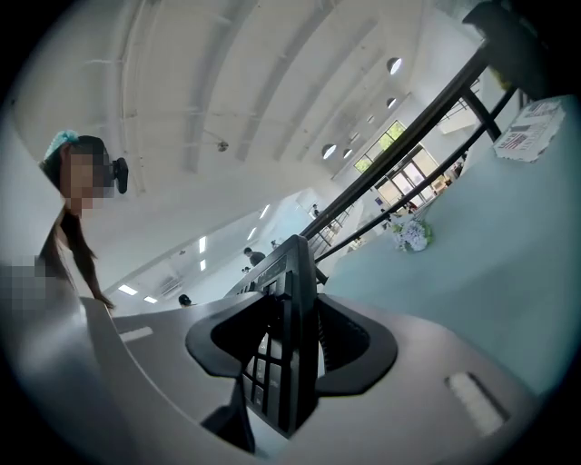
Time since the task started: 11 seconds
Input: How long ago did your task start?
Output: The task started 11 seconds ago.
Input: So how far away from us is the keyboard at (292,273) in this picture in millimeters?
Output: 105
Input: Find the distance between the spot at (256,113) and the camera. Give it in millimeters.
Output: 2447
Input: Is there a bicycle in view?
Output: No
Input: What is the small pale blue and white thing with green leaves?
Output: A bunch of flowers
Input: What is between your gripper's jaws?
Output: A black keyboard
